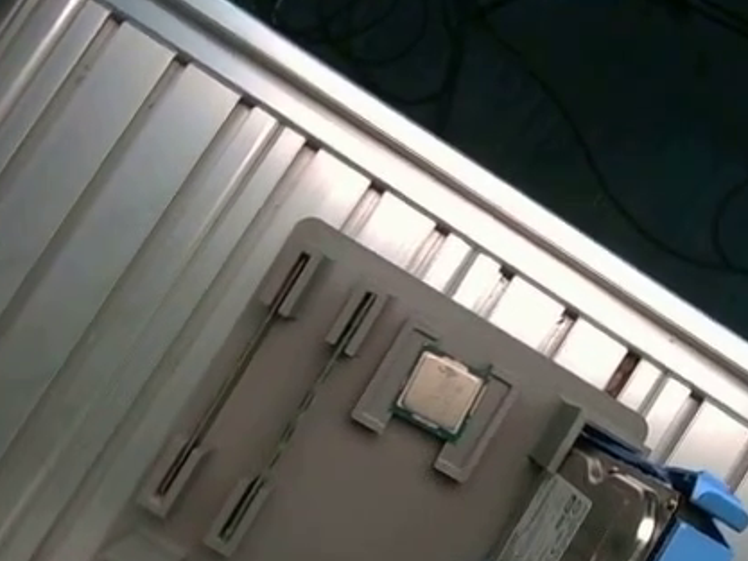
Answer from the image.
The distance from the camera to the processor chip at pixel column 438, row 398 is 34.4 centimeters.
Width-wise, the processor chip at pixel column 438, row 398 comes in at 3.3 centimeters.
